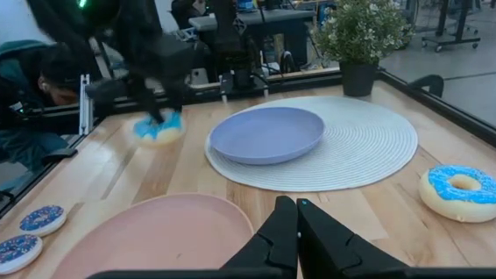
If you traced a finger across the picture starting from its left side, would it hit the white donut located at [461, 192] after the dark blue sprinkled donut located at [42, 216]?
Yes
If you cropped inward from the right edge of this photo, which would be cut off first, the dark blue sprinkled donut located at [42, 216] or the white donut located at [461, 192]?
The white donut
